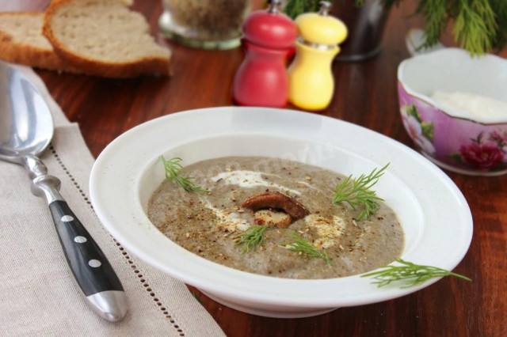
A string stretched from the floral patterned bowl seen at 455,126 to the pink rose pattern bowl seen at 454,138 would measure 0.9 cm.
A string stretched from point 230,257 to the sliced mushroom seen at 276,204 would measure 4.8 cm.
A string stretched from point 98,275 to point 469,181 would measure 30.8 cm.
